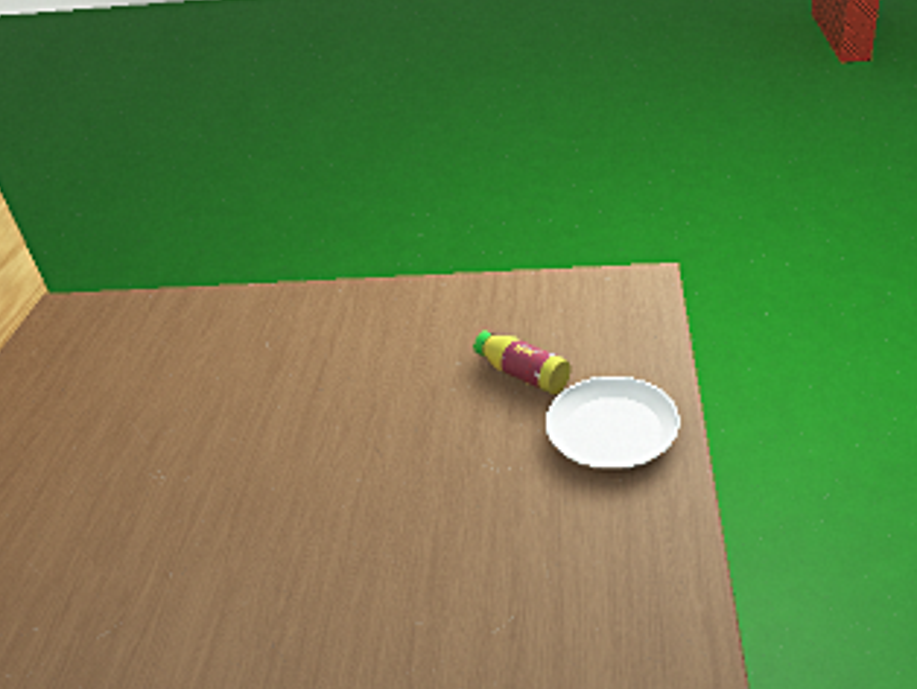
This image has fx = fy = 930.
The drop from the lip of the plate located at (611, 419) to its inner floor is 1.7 cm.
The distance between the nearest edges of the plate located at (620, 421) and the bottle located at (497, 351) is 1.6 cm.
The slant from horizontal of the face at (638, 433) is 0°.
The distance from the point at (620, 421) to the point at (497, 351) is 17.1 cm.
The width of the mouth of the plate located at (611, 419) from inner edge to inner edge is 14.1 cm.
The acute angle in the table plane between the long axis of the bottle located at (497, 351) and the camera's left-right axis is 42°.
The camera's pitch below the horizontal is 38°.
